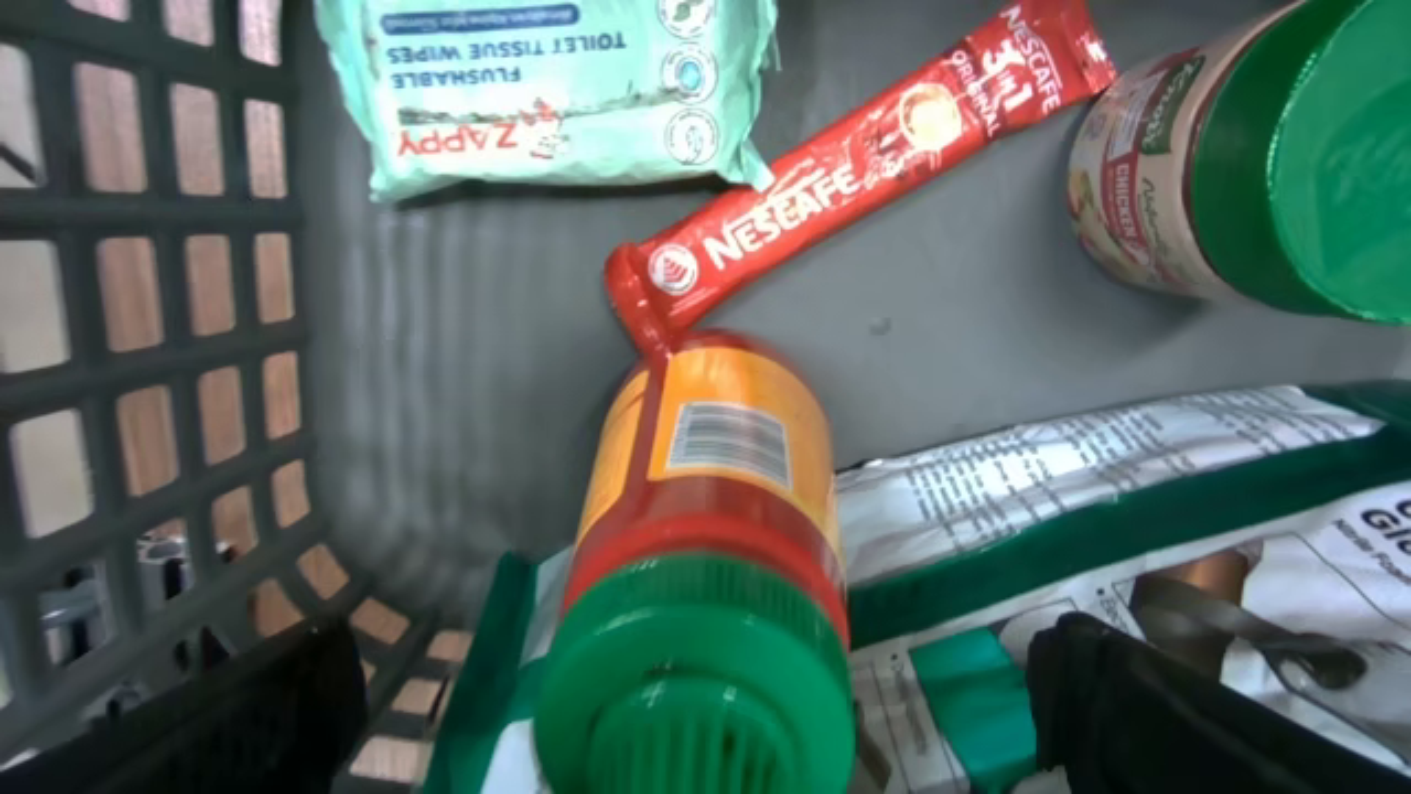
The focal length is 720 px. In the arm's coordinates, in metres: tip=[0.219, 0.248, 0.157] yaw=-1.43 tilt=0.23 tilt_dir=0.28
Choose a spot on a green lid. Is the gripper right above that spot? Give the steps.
Green lid: pixel (697, 693)
Going straight down, the gripper lands at: (700, 651)
Error right in the picture ≈ -0.001 m
Error up in the picture ≈ -0.004 m
Picture right, in the arm's axes = (cos(yaw), sin(yaw)) = (cos(-1.43), sin(-1.43)) = (0.140, -0.990)
Picture up, in the arm's axes = (-sin(yaw), cos(yaw)) = (0.990, 0.140)
Move = error right × picture right + error up × picture up = -0.001 × (0.140, -0.990) + (-0.004) × (0.990, 0.140) = (-0.004, 0.000) m
Goal = tip + move = (0.219, 0.248) + (-0.004, 0.000) = (0.215, 0.248) m
Length of the move = √((-0.004)² + 0.000²) = 0.004 m
Lined up (within 0.02 m)? 0.004 < 0.02, so yes
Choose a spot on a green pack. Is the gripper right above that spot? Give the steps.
Green pack: pixel (596, 91)
Going straight down, the gripper lands at: (700, 651)
Error right in the picture ≈ -0.031 m
Error up in the picture ≈ 0.089 m
Picture right, in the arm's axes = (cos(yaw), sin(yaw)) = (cos(-1.43), sin(-1.43)) = (0.140, -0.990)
Picture up, in the arm's axes = (-sin(yaw), cos(yaw)) = (0.990, 0.140)
Move = error right × picture right + error up × picture up = -0.031 × (0.140, -0.990) + 0.089 × (0.990, 0.140) = (0.084, 0.043) m
Goal = tip + move = (0.219, 0.248) + (0.084, 0.043) = (0.303, 0.291) m
Length of the move = √(0.084² + 0.043²) = 0.094 m
Lined up (within 0.02 m)? 0.094 ≥ 0.02, so no
